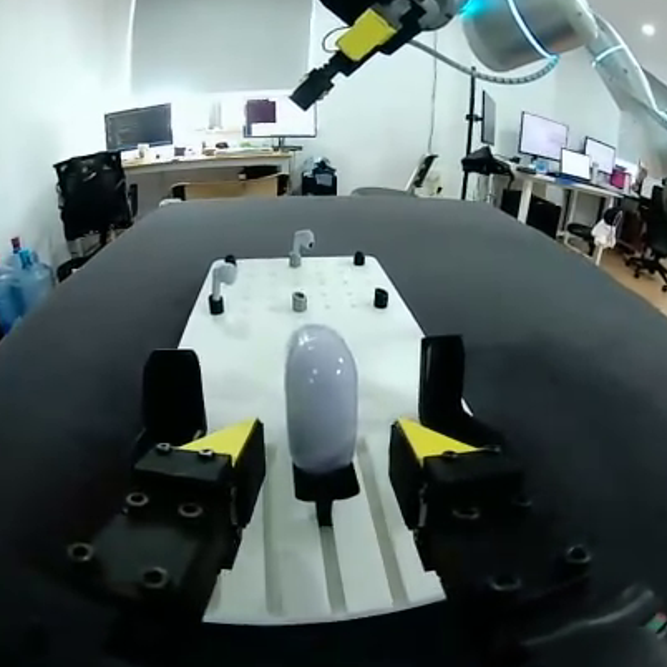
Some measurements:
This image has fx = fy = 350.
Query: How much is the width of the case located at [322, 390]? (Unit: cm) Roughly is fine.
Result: 2 centimeters
